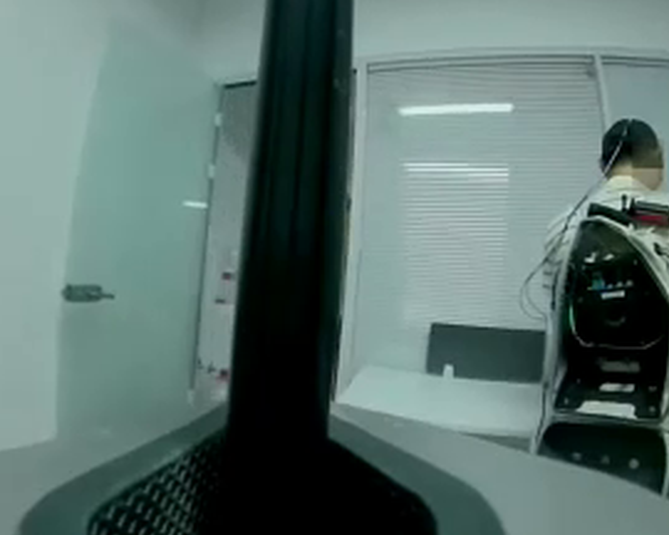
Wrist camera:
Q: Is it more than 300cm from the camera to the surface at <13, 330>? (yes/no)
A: No.
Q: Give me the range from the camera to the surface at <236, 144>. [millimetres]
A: 2182
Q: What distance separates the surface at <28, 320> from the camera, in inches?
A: 49.7
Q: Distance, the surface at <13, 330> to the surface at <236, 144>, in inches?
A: 63.0
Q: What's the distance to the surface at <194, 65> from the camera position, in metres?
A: 1.922
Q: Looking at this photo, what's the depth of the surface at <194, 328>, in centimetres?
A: 215.8
